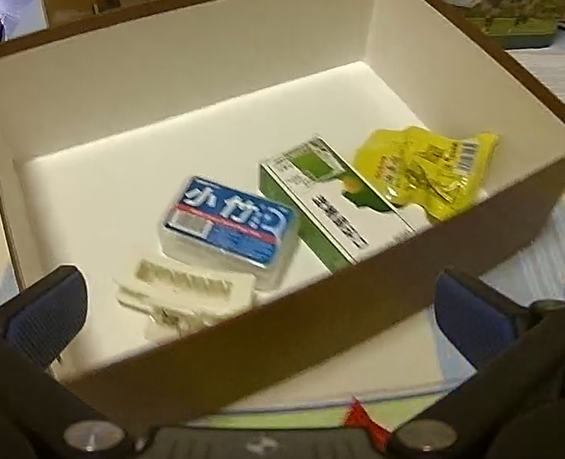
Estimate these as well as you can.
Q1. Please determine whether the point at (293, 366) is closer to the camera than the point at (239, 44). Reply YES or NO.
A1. YES

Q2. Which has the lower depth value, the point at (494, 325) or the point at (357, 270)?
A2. The point at (494, 325)

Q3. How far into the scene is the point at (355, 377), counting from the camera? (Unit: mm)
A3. Approx. 355 mm

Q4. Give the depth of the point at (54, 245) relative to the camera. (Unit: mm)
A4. Approx. 390 mm

